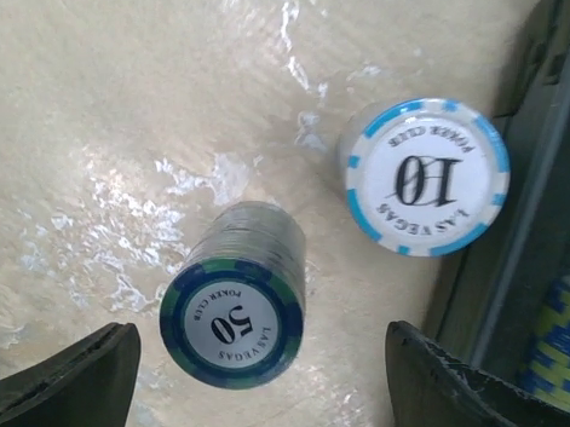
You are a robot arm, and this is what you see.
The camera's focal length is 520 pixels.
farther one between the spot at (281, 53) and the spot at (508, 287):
spot at (281, 53)
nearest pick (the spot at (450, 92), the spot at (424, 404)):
spot at (424, 404)
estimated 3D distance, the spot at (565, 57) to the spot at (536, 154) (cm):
2.6
